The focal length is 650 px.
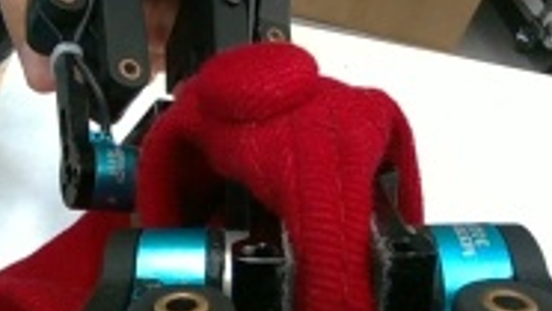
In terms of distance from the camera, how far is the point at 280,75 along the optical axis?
9.3 cm

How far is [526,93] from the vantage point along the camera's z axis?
58.7 cm

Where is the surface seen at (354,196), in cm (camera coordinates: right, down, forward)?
(1.1, 0.6, 8.9)

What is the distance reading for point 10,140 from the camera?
365 millimetres

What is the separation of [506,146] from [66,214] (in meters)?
0.34

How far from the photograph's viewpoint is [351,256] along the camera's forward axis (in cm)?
8.5

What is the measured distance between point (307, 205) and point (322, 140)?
1.0 cm

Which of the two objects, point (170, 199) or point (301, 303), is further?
point (170, 199)

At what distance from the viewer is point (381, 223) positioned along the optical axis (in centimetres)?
9.0

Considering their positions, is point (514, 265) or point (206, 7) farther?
point (206, 7)

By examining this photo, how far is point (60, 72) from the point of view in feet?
0.47

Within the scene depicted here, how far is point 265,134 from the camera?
0.09 metres

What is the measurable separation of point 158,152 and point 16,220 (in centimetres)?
24.2

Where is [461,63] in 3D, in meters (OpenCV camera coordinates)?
(0.166, -0.082, 0.597)

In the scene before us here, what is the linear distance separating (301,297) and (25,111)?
345mm

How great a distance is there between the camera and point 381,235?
87 mm

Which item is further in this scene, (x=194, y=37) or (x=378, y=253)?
(x=194, y=37)

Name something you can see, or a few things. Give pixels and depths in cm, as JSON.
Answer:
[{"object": "cap", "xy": [307, 128], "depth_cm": 9.2}]
